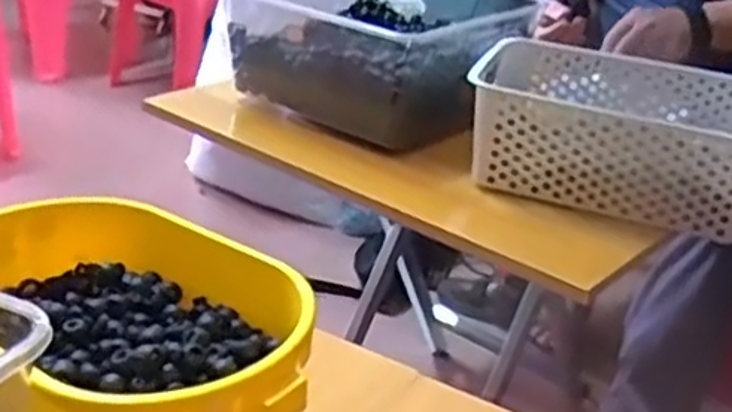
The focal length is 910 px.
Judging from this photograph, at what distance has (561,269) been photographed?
803mm

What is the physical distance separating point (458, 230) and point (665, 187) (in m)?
0.20

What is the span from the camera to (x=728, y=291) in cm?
146.2

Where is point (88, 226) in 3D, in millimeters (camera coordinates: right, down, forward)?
(-181, 13, 597)

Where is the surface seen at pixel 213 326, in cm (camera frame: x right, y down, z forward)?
(-8.9, 7.0, 53.3)

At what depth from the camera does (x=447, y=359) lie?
5.042ft

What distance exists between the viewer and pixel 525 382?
4.889ft

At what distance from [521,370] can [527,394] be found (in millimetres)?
57

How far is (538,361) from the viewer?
4.819 feet

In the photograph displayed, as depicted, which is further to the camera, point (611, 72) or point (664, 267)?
point (664, 267)

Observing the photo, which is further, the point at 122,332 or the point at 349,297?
the point at 349,297

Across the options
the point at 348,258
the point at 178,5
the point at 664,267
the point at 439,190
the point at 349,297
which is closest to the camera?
the point at 439,190

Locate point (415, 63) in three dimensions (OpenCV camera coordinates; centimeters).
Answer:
(5.2, -15.1, 97.2)

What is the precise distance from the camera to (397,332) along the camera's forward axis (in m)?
1.68

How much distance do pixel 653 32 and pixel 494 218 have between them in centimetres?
40.7

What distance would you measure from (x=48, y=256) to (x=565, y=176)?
1.681ft

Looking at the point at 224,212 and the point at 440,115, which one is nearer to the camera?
the point at 440,115

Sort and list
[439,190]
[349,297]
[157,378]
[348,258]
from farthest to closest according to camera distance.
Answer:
[348,258] > [349,297] > [439,190] > [157,378]

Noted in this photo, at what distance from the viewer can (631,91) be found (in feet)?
3.45

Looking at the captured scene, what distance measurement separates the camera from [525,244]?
0.84m

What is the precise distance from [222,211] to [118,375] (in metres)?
1.59

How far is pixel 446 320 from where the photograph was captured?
1.51 meters

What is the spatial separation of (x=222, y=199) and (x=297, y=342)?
1.62m
